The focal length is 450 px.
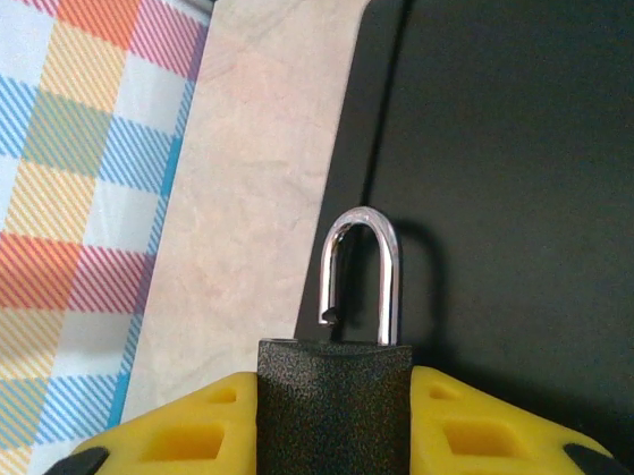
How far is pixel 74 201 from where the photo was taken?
1.866 ft

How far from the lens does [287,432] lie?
82 millimetres

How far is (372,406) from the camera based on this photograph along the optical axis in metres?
0.081

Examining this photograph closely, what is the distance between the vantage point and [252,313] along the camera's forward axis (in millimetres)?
427

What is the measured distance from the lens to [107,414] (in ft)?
2.077

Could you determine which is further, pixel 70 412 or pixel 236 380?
pixel 70 412

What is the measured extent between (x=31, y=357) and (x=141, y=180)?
0.262m

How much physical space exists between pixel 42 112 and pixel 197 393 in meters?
0.576

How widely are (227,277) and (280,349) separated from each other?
39.1 cm

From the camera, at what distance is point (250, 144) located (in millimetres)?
479

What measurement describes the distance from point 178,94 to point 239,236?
30.3 cm

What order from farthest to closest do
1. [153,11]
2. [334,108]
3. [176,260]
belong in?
[153,11], [176,260], [334,108]

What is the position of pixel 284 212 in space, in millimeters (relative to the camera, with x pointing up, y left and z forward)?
(23, 31, 419)

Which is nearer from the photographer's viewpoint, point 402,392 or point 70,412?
point 402,392

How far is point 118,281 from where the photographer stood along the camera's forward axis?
620 mm

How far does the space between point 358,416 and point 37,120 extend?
59.0cm

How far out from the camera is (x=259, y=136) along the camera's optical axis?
1.539ft

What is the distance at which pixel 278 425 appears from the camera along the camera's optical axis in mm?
83

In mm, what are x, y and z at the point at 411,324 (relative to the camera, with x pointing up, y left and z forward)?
(-21, -23, 106)

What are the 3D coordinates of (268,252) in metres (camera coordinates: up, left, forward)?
(-0.014, 0.046, 0.425)

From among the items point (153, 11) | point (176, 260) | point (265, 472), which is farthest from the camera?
point (153, 11)

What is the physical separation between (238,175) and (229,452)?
1.434ft
